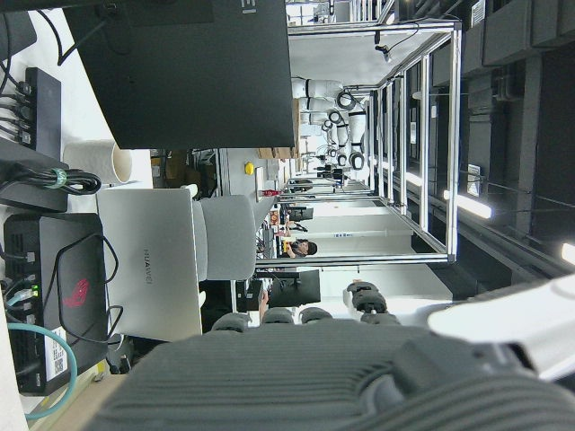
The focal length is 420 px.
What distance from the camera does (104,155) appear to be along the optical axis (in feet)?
2.304

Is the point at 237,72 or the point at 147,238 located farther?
the point at 147,238

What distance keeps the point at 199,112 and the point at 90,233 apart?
28.9cm

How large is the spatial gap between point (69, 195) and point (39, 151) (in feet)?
0.321

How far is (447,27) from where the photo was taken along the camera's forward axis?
5.688ft

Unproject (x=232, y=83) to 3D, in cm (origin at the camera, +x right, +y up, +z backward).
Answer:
(-9.0, 21.6, -66.3)

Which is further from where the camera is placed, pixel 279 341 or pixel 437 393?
pixel 279 341

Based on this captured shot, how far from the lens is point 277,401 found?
7.9 centimetres

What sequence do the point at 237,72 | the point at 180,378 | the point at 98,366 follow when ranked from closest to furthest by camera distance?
the point at 180,378, the point at 237,72, the point at 98,366

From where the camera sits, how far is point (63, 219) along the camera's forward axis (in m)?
0.673

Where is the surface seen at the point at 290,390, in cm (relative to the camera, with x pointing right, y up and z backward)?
(0.0, -3.4, -8.2)

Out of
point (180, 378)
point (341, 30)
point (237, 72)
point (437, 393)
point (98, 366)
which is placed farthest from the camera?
point (341, 30)

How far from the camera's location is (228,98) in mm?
682

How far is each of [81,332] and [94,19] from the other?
0.505 metres

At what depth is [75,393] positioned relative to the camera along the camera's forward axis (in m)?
0.680

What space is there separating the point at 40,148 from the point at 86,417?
1.433ft

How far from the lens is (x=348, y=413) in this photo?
0.240ft

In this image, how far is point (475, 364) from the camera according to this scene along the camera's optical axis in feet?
0.250

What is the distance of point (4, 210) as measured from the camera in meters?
0.611

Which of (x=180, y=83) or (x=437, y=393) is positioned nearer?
(x=437, y=393)

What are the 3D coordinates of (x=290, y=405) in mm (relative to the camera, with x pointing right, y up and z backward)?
(0, -35, -77)

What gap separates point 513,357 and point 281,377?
0.047 m

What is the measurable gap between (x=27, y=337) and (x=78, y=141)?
0.347 m
